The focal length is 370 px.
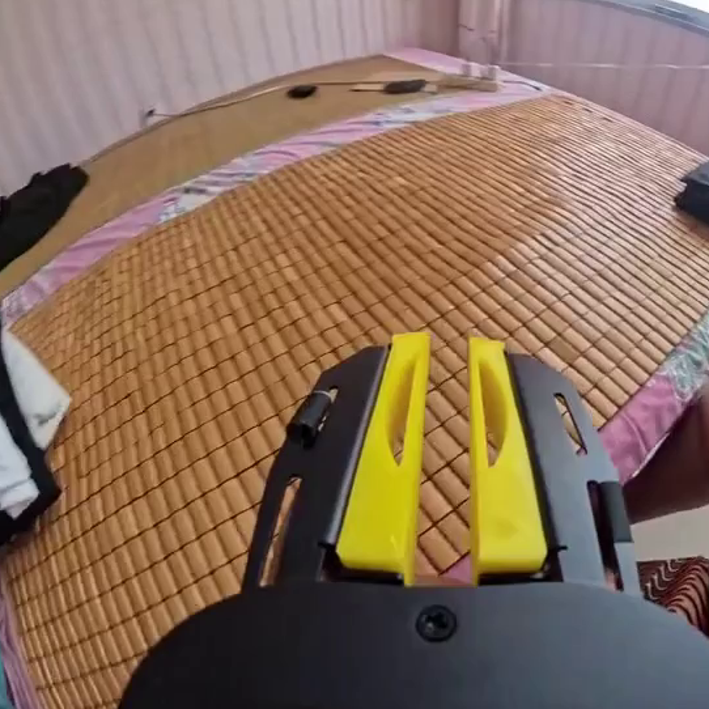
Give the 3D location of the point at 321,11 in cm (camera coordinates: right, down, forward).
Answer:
(-32.7, -188.0, 152.9)

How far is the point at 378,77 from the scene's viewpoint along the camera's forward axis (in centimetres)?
137.7

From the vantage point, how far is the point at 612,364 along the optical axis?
1.330 ft

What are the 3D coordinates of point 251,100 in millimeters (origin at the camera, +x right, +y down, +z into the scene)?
(-543, -1143, 1459)

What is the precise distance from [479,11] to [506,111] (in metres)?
1.370

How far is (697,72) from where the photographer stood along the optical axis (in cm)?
83.2

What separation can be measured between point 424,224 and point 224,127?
1.100m

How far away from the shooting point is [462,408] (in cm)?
41.3

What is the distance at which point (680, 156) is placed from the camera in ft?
2.316

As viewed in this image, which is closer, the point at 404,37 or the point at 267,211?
the point at 267,211

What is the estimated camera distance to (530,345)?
0.448 metres

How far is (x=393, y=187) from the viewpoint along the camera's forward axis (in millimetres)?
747

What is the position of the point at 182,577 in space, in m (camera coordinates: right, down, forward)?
(-0.209, 0.248, 0.364)

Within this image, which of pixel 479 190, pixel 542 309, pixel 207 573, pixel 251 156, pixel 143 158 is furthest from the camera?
pixel 143 158

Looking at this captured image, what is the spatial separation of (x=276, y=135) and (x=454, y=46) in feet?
5.906

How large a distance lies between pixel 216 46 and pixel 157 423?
2.008 meters

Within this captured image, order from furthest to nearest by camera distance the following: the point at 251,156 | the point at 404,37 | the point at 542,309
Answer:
1. the point at 404,37
2. the point at 251,156
3. the point at 542,309

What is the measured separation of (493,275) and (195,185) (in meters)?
0.875

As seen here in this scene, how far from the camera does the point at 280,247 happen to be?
67.9cm

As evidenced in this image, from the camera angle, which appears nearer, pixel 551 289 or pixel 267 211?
pixel 551 289

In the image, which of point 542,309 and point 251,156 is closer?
point 542,309

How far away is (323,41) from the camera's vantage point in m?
1.672

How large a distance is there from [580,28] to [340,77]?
4.425 feet
